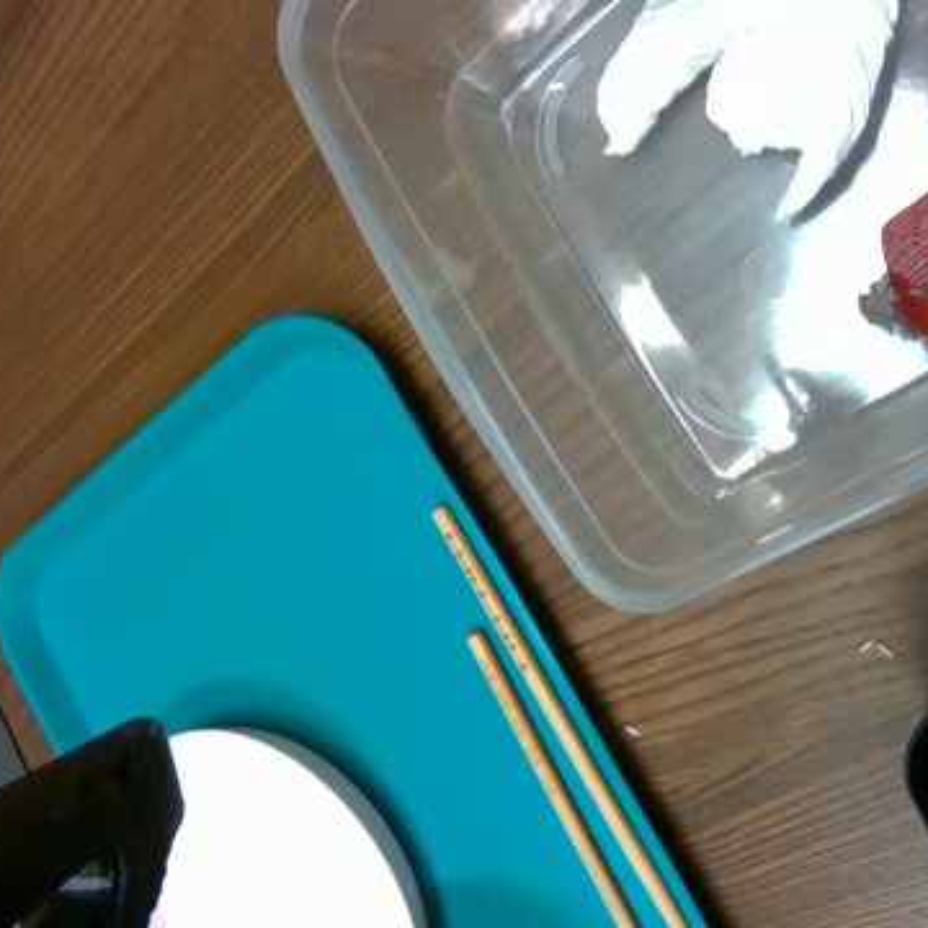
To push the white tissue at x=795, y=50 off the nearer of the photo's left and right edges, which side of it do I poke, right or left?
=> Left.
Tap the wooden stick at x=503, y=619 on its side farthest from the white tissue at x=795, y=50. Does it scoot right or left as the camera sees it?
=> Right.
